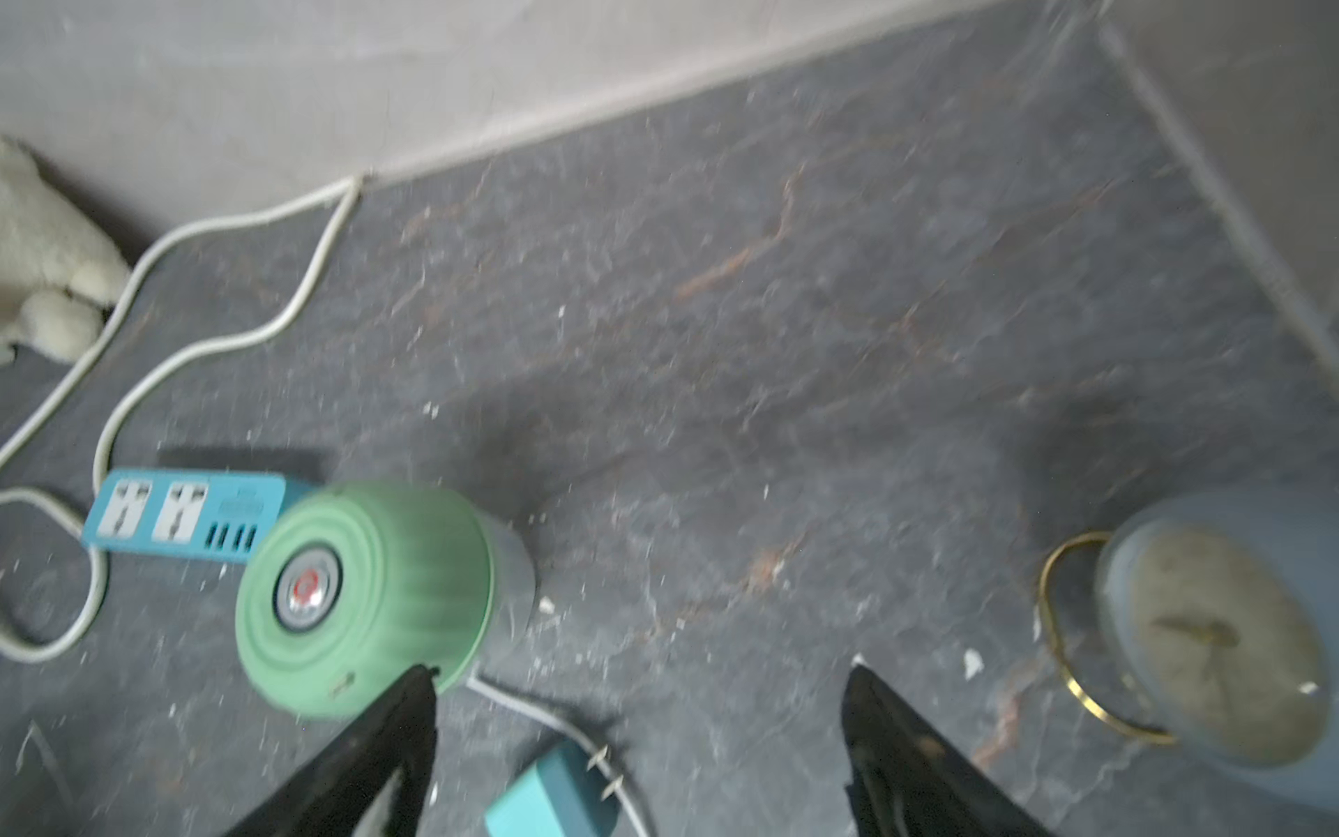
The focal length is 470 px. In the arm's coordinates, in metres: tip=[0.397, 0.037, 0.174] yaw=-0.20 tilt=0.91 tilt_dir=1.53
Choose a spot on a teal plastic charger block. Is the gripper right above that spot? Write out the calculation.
Teal plastic charger block: at (551, 803)
Spot straight below the gripper: (709, 665)
Gap right in the image ≈ -0.071 m
Gap up in the image ≈ -0.052 m
Image right, in the arm's axes = (cos(yaw), sin(yaw)) = (cos(-0.20), sin(-0.20)) = (0.980, -0.199)
Image up, in the arm's axes = (-sin(yaw), cos(yaw)) = (0.199, 0.980)
Move = gap right · image right + gap up · image up = -0.071 · (0.980, -0.199) + (-0.052) · (0.199, 0.980) = (-0.080, -0.037) m
Target = tip + move = (0.397, 0.037) + (-0.080, -0.037) = (0.317, 0.000) m
Distance to move = √((-0.080)² + (-0.037)²) = 0.088 m
Lined up (within 0.02 m)? 0.088 ≥ 0.02, so no
